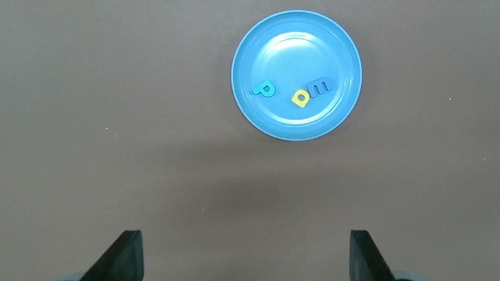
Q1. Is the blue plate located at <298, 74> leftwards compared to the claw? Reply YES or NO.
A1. NO

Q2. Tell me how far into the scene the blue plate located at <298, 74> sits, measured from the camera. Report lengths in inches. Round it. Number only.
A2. 22

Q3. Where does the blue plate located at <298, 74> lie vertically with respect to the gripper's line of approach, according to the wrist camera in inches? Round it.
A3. 3 up

